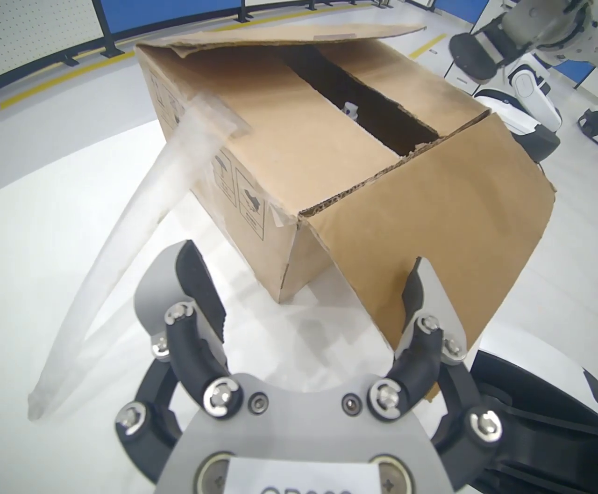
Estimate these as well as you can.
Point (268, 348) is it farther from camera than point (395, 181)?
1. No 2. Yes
2
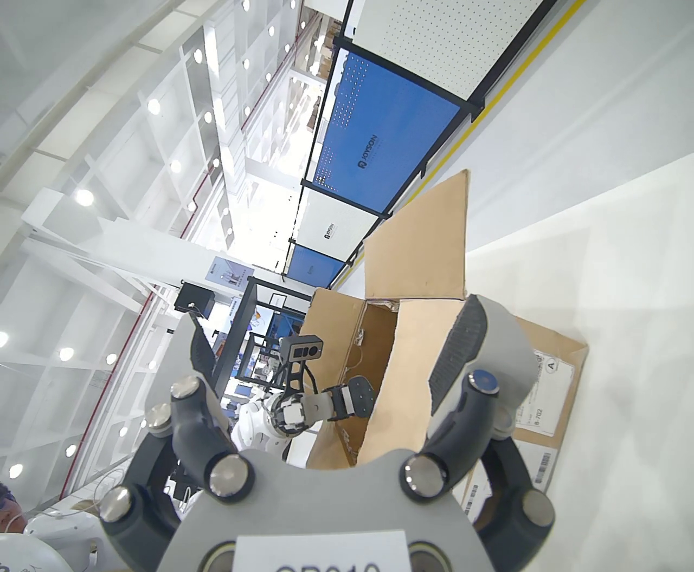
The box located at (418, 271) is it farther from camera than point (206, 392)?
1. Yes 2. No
1
